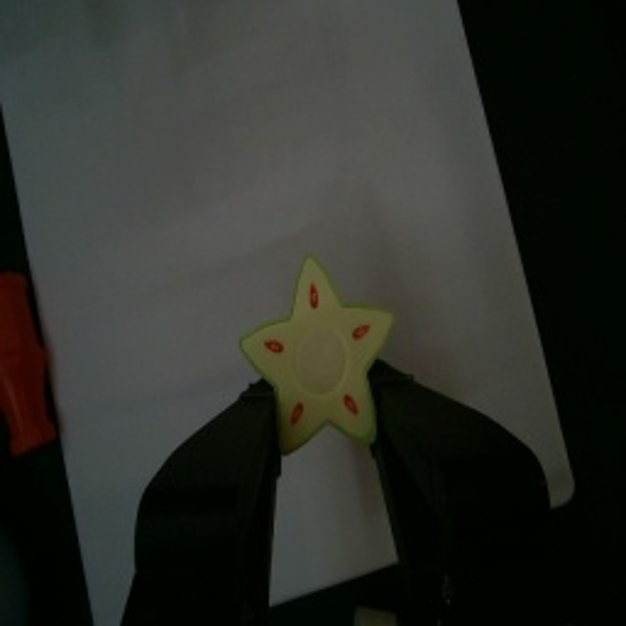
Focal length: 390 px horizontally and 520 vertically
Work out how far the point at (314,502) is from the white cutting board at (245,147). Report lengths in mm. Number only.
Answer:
156
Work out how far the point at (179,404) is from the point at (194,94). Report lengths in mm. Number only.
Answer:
137
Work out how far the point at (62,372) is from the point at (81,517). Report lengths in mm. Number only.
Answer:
66
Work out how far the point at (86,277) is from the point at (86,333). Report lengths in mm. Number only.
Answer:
25
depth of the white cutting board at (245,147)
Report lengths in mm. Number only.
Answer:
222
